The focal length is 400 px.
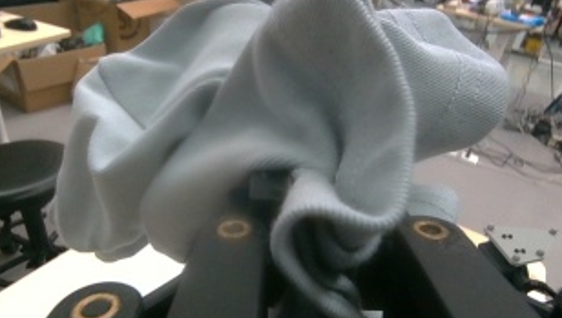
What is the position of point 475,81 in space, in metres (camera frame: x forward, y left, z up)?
(0.087, -0.042, 0.017)

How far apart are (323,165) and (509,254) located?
40.1cm

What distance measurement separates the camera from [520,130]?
9.310 feet

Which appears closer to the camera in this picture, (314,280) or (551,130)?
(314,280)

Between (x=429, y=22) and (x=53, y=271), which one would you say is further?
(x=53, y=271)

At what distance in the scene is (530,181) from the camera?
2.262 metres

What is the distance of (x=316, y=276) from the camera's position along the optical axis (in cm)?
7.7

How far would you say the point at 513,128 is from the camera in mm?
2857

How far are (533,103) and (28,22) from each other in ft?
11.275

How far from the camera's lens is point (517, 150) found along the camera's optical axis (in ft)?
8.421

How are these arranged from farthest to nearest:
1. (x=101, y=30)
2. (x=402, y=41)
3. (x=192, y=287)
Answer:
(x=101, y=30)
(x=402, y=41)
(x=192, y=287)

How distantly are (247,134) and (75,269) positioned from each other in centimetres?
51.6

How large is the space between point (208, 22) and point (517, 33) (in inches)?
106.56

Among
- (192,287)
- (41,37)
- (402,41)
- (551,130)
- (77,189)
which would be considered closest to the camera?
(192,287)

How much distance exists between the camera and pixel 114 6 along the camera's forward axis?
7.460 ft

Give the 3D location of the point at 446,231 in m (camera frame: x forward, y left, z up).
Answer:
(0.077, -0.032, -0.014)

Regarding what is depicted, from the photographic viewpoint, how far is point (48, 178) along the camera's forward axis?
1001 millimetres

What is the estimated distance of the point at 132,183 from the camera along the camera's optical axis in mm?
107

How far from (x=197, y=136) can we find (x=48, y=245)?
1261mm

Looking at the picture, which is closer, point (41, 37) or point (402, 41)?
point (402, 41)

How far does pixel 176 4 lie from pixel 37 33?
58.57 inches

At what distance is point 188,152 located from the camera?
0.100 metres

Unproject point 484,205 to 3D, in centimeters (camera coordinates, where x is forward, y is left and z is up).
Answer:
(199.7, -100.7, -23.1)
